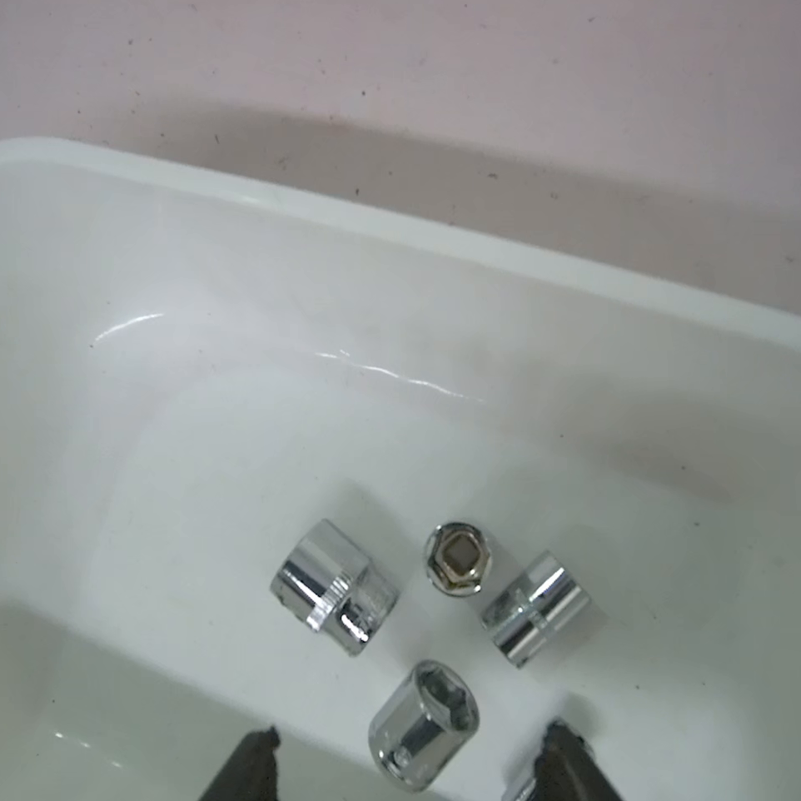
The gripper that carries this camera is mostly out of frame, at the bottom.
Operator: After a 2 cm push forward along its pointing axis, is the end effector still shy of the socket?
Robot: Yes
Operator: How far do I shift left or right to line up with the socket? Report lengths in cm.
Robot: 0.6 to the right
